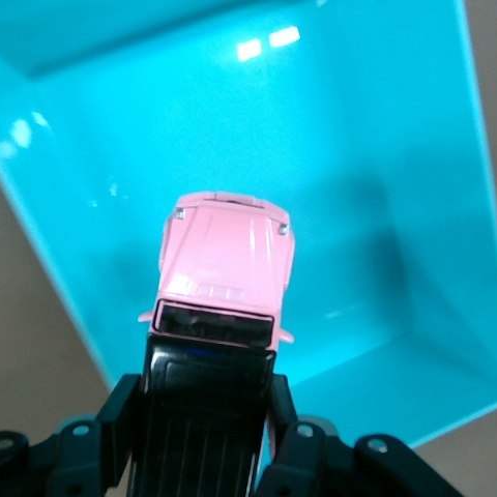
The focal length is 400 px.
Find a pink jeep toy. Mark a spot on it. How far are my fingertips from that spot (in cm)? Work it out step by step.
Where the fingertips would meet: at (205, 396), depth ≈ 16.4 cm
Pink jeep toy: at (228, 242), depth ≈ 14.6 cm
Forward = object depth - fingertip depth = 14.6 - 16.4 = -1.8 cm
Right of the fingertips ≈ 0.9 cm
Down from the fingertips ≈ -6.2 cm
Distance = sqrt(forward^2 + right^2 + down^2) = sqrt((-1.8)^2 + 0.9^2 + (-6.2)^2) = 6.5 cm
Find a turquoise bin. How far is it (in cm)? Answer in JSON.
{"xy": [329, 109], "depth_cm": 29.3}
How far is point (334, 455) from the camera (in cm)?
11.0
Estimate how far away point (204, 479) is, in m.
0.14
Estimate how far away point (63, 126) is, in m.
0.25
